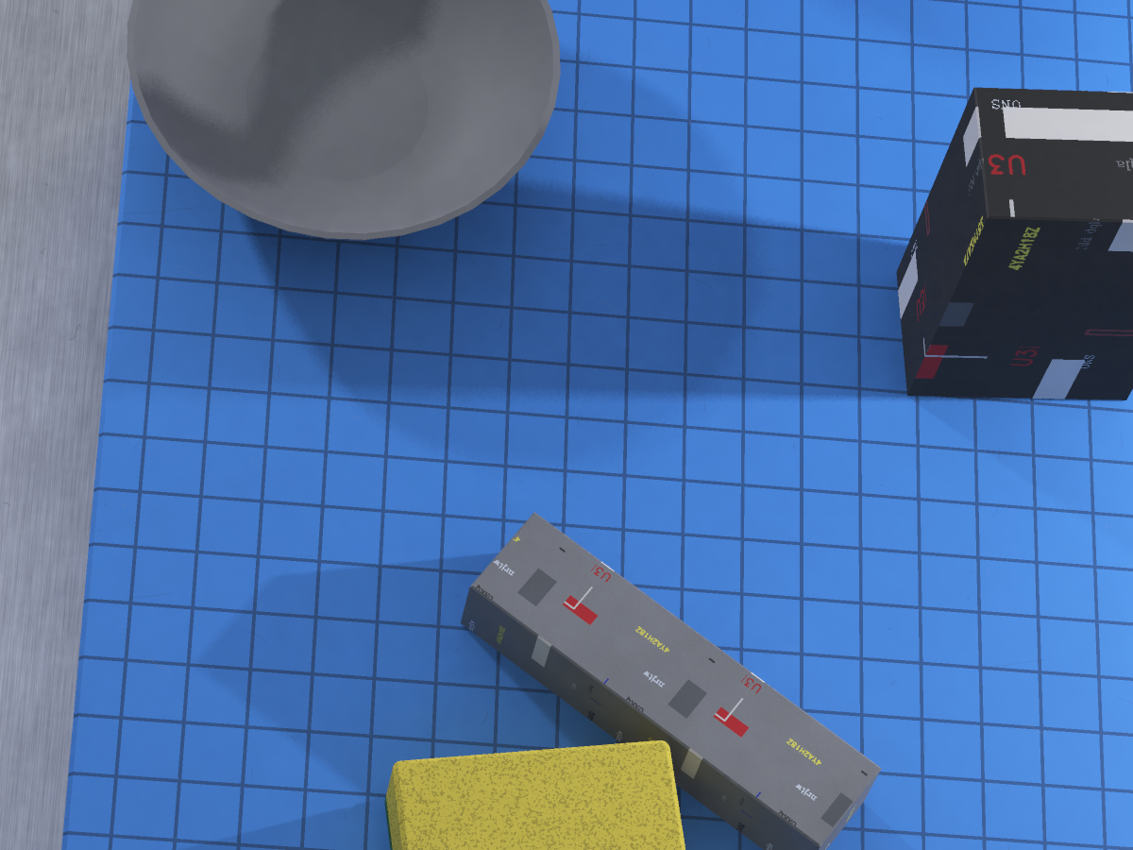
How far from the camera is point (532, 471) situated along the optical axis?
165.2 centimetres

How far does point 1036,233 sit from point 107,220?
3.735ft

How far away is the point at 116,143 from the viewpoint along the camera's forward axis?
2.62 meters

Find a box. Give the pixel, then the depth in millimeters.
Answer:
(667,690), 1574 millimeters

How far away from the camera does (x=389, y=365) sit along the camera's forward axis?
166.5cm

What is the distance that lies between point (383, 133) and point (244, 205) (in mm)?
88

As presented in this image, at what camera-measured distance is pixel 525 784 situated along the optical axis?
60.91 inches

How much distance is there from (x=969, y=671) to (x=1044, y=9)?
1.081ft

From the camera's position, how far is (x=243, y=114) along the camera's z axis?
1.71m

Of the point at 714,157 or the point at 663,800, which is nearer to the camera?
the point at 663,800

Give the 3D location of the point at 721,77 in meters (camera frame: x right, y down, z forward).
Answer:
(0.069, -0.153, 1.750)

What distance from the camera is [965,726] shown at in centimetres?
162.5

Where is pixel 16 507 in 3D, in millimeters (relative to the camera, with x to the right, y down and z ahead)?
(-346, 52, 2494)

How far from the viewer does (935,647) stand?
5.379 feet

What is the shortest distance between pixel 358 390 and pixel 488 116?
0.14 meters

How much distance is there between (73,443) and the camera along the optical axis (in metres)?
2.52

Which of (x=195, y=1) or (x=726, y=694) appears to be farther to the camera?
(x=195, y=1)
